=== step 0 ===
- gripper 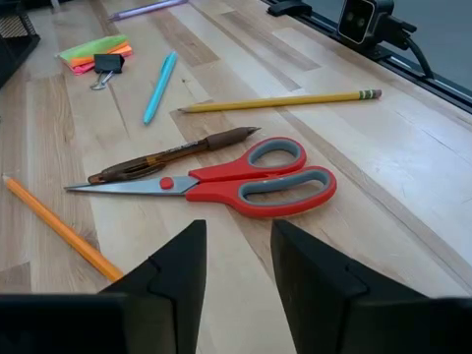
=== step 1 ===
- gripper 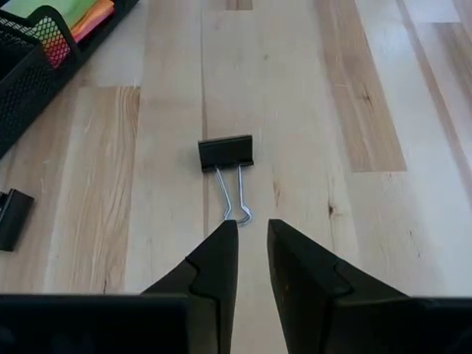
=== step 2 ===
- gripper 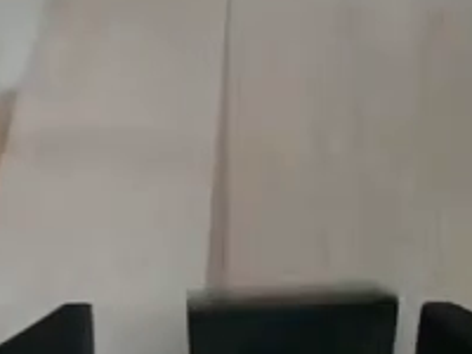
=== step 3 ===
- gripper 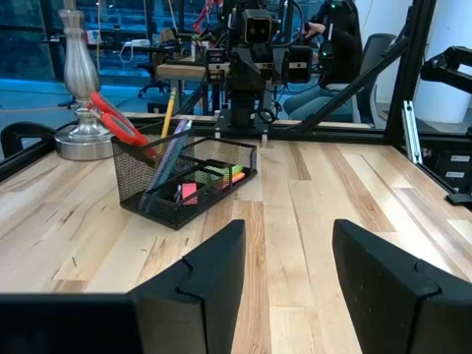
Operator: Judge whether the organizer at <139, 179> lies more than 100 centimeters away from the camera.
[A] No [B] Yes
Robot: A
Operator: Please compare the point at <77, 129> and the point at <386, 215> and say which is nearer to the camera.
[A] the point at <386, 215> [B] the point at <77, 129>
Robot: A
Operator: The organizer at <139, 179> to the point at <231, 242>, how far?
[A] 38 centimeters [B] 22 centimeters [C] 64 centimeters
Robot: A
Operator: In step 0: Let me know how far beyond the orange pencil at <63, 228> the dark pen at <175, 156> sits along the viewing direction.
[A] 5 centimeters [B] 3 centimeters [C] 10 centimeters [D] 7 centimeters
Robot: A
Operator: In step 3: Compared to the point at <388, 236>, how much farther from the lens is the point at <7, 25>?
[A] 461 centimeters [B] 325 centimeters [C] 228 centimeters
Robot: B
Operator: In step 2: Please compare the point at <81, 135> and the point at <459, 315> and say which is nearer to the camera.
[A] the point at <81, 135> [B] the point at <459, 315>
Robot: B
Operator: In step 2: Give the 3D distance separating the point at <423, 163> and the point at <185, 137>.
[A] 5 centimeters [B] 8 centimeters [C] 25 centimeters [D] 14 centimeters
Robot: A
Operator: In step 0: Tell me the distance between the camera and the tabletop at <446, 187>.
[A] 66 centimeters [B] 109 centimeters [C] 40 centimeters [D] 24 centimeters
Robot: D
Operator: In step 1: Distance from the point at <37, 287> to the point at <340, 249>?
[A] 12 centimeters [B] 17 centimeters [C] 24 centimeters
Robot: B
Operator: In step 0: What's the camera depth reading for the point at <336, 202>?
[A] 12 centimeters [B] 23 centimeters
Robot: B
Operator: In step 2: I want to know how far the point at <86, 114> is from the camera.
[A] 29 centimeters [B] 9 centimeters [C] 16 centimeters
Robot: C
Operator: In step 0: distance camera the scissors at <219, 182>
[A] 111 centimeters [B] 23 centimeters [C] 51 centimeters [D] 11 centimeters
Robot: B
